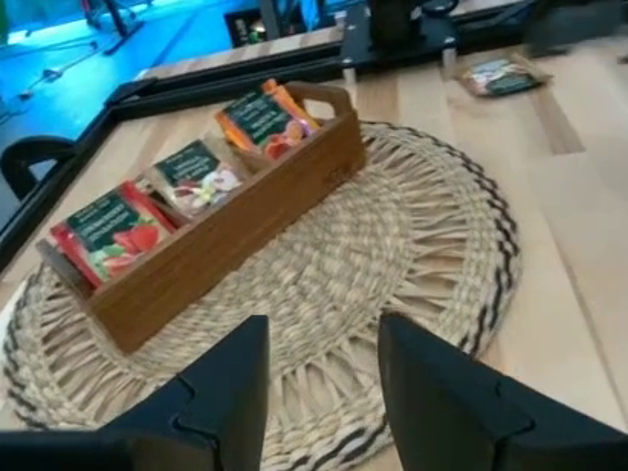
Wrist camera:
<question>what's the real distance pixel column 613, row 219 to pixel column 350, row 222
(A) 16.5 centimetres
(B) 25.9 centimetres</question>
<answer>A</answer>
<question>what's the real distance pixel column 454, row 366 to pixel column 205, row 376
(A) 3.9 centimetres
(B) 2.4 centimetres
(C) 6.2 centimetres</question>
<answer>A</answer>
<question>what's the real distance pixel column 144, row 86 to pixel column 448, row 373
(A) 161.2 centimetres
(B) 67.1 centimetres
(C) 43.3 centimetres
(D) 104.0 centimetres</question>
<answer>B</answer>
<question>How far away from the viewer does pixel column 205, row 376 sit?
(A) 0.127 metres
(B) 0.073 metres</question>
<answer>B</answer>
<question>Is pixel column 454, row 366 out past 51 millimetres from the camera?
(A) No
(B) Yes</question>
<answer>B</answer>
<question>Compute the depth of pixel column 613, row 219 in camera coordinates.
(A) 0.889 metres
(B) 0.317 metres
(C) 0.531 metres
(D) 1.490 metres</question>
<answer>B</answer>
